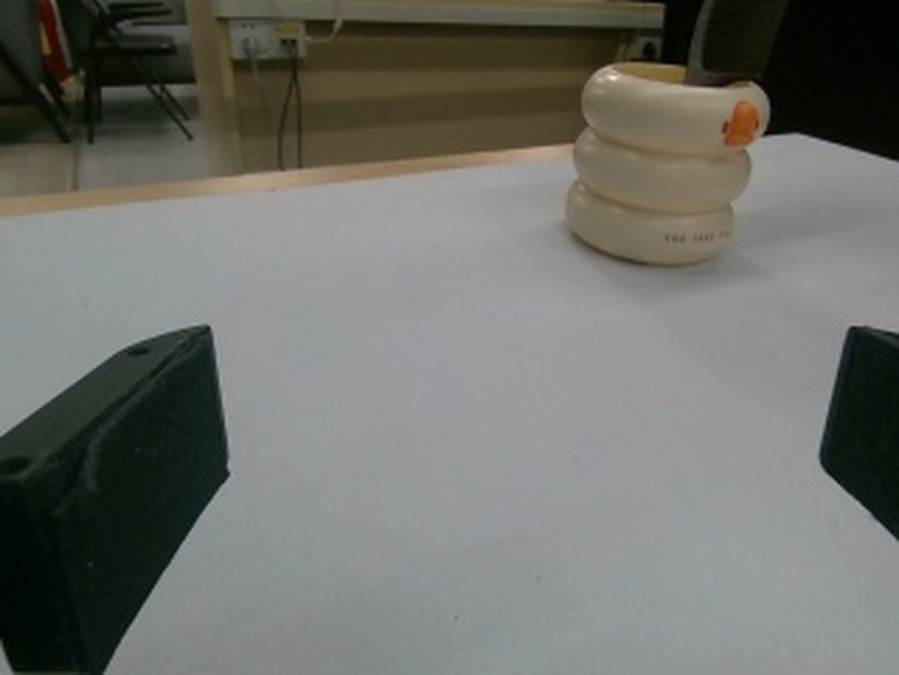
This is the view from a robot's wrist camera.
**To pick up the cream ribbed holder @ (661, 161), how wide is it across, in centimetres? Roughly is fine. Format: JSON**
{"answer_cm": 10}

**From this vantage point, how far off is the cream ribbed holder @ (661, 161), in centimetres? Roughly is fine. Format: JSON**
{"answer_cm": 33}

